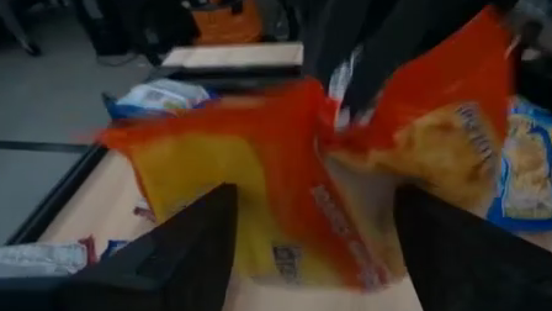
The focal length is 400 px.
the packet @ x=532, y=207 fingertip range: 379mm
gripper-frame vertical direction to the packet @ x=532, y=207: down
